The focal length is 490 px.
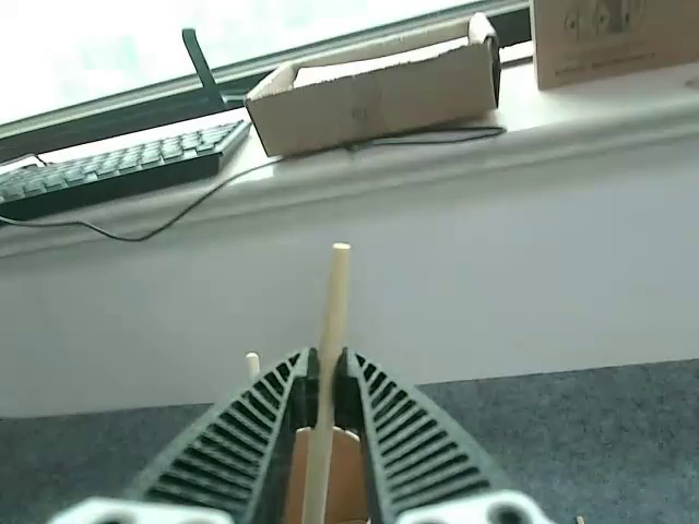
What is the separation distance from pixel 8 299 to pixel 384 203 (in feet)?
1.40

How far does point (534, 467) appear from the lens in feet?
1.34

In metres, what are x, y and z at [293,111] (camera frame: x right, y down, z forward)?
(-0.053, -0.115, 0.376)

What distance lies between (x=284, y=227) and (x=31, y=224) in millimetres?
237

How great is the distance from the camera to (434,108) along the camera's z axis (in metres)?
0.36

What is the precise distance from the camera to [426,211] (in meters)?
0.41

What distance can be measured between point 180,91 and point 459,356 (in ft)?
1.69

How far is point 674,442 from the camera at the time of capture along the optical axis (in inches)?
15.57

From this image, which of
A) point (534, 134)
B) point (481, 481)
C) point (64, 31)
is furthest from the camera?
point (64, 31)

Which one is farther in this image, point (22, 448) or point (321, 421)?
point (22, 448)

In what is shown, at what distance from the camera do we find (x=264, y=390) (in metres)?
0.11

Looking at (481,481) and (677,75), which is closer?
(481,481)

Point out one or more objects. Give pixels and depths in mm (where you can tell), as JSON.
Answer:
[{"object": "cardboard box", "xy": [377, 92], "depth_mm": 356}, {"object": "single chopstick", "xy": [326, 349]}, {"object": "keyboard", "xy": [121, 168], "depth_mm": 442}]

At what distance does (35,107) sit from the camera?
2.385 ft

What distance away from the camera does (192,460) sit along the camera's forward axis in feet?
0.28

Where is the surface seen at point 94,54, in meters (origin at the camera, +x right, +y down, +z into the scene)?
(-0.368, -0.286, 0.676)

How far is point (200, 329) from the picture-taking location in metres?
0.52

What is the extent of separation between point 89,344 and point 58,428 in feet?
0.48
